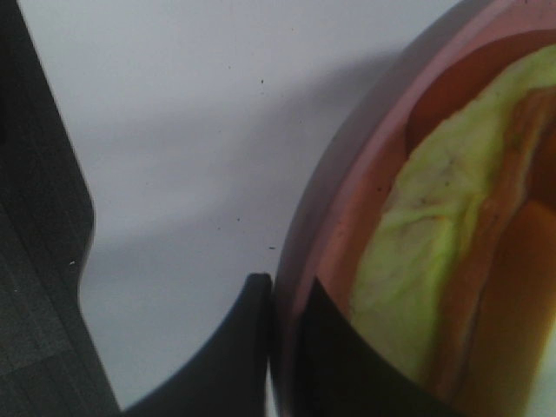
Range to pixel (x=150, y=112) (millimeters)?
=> It's about 222mm away.
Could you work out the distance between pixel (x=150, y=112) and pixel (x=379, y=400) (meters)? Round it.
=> About 0.19m.
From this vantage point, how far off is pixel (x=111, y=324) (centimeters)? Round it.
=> Depth: 25cm.
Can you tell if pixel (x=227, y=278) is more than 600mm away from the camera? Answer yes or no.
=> No
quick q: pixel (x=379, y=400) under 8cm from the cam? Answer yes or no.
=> Yes
